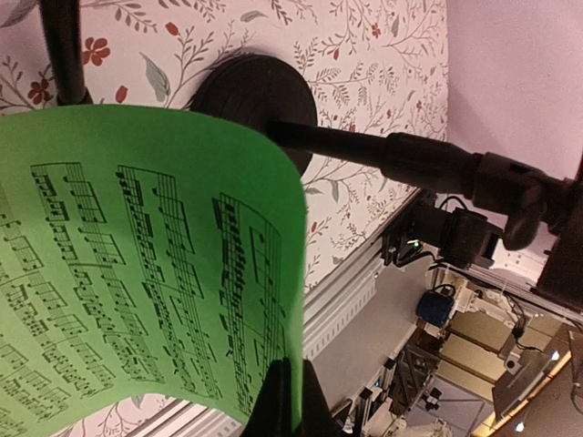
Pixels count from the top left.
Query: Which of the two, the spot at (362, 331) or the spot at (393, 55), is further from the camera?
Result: The spot at (362, 331) is further.
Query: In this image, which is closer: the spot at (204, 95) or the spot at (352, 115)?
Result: That would be the spot at (204, 95).
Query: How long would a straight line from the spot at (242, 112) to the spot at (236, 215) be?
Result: ~126mm
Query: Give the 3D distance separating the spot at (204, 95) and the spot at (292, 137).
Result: Just about 61mm.
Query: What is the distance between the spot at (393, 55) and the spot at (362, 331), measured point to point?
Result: Around 441mm, point to point.
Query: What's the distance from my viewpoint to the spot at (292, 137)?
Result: I'd say 188mm.
